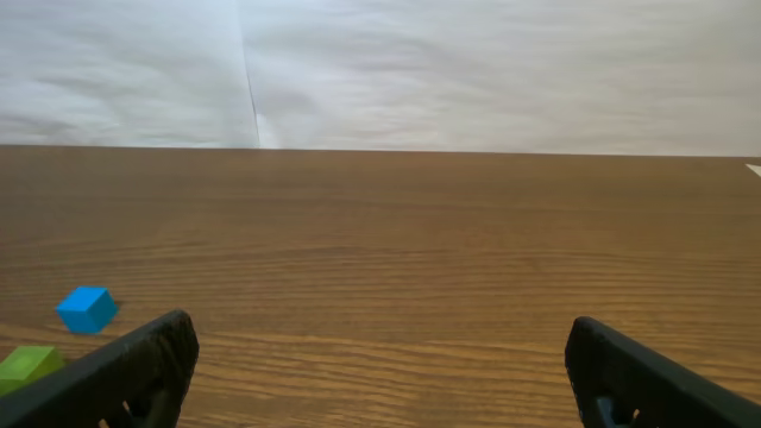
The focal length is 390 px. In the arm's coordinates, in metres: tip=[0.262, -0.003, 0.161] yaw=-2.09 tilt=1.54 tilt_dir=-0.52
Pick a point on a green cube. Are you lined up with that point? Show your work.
Green cube: at (29, 365)
Where the gripper would land, going straight down: below the picture
Gap right in the picture ≈ -0.244 m
Gap up in the picture ≈ 0.104 m
Picture right, in the arm's axes = (cos(yaw), sin(yaw)) = (cos(-2.09), sin(-2.09)) = (-0.496, -0.868)
Picture up, in the arm's axes = (-sin(yaw), cos(yaw)) = (0.868, -0.496)
Move = gap right × picture right + gap up × picture up = -0.244 × (-0.496, -0.868) + 0.104 × (0.868, -0.496) = (0.211, 0.160) m
Target = tip + move = (0.262, -0.003) + (0.211, 0.160) = (0.473, 0.157) m
Length of the move = √(0.211² + 0.160²) = 0.265 m
Lined up (within 0.02 m)? 0.265 ≥ 0.02, so no
